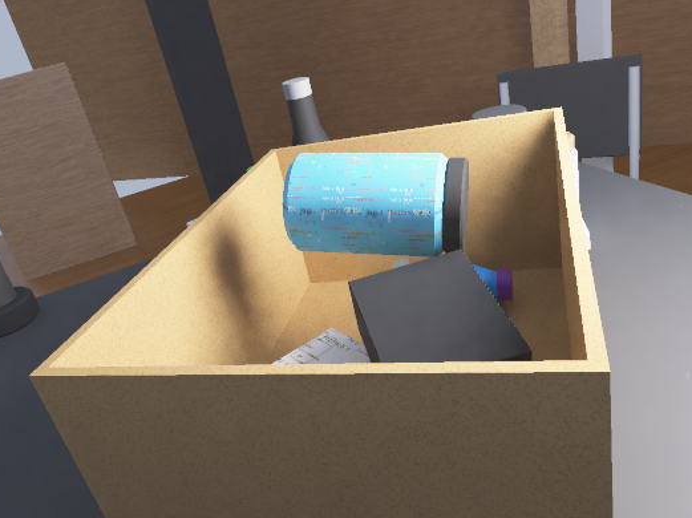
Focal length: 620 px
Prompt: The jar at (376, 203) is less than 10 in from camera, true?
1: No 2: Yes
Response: 1

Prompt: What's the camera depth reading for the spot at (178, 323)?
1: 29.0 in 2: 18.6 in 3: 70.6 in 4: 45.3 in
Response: 2

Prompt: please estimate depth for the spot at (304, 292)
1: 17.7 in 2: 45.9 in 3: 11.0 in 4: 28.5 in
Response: 4

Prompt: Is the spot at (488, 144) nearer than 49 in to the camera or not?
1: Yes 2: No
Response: 1

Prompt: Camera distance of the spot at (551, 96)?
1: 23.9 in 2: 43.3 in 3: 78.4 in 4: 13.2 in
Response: 3

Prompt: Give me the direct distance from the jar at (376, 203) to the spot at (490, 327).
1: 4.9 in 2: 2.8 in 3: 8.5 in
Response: 1

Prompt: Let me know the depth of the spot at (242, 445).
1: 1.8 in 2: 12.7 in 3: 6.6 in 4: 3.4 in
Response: 2

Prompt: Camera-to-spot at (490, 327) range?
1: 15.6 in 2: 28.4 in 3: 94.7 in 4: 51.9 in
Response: 1

